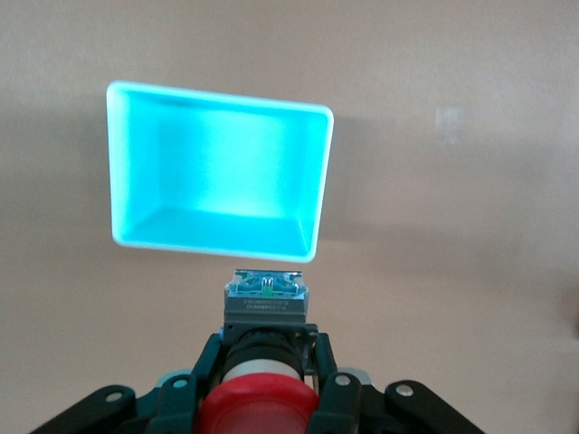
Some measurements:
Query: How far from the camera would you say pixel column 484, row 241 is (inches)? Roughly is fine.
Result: 13
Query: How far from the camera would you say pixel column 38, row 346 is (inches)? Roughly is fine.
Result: 14
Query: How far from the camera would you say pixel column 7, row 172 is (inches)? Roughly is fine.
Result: 12
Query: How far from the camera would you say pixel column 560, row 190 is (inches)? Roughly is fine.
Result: 13
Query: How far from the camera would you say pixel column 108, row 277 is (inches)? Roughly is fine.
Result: 13
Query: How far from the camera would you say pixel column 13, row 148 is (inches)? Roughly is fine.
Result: 11
